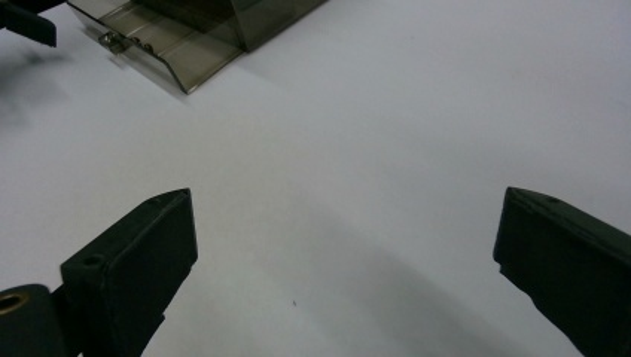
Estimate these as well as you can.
the box @ (201, 30) depth (from camera): 31.6 cm
farther from camera (the surface at (140, 211) vs the surface at (322, 216)): the surface at (322, 216)
range to the surface at (596, 139): 17.2 cm
